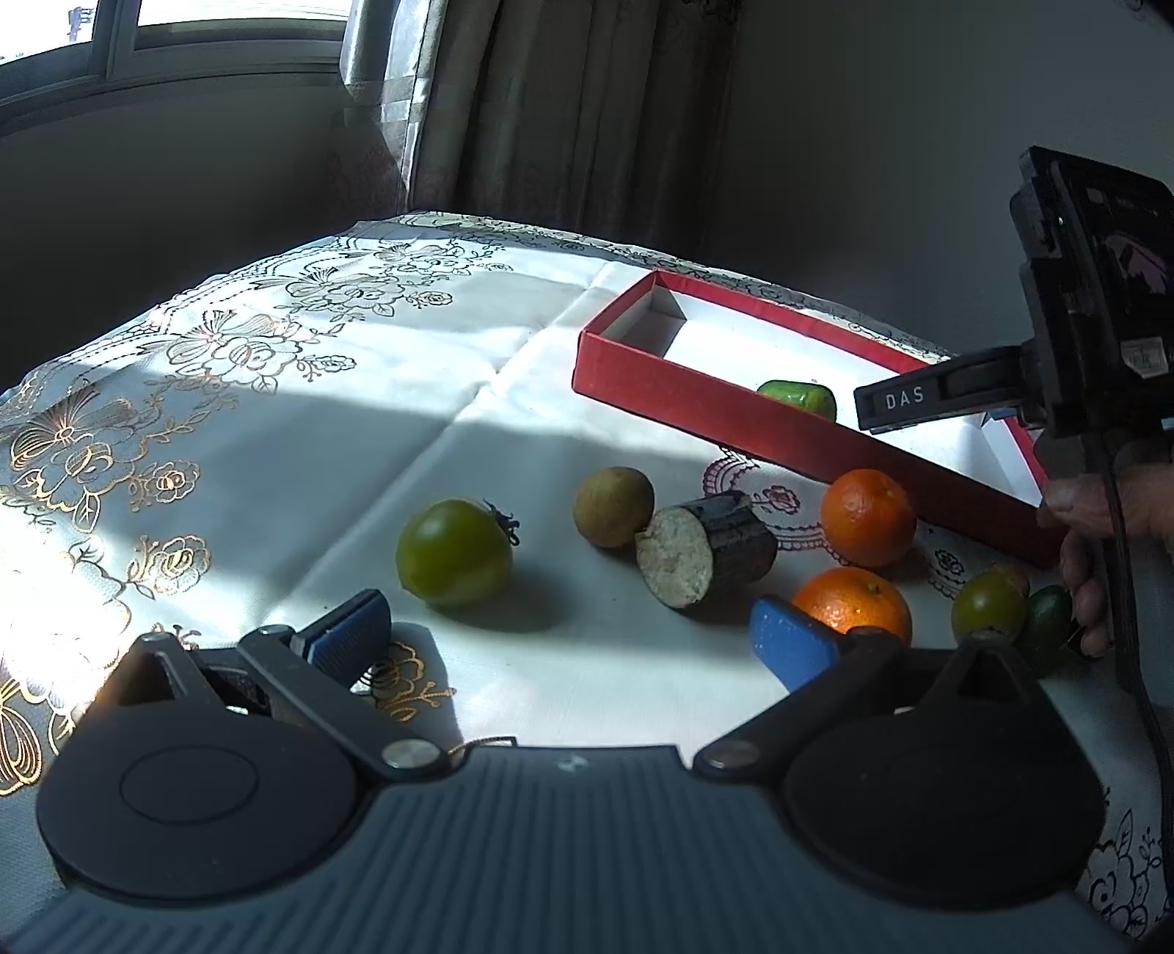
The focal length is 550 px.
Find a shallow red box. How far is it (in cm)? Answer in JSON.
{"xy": [734, 415], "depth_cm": 26.0}
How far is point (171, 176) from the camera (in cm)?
51.7
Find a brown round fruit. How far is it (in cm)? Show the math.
Location: (613, 507)
Endpoints: (586, 539), (640, 471)
Size in pixels = √((640 - 586)² + (539 - 471)²) = 87 px
Actual size ≈ 3.1 cm
Depth = focal length · actual size / size in pixels = 550 · 3.1 / 87 = 19.6 cm
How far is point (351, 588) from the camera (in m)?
0.16
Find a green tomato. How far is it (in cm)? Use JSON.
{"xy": [453, 552], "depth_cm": 15.1}
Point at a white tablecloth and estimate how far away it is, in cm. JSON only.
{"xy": [257, 412], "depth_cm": 22.7}
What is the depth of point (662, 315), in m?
0.42
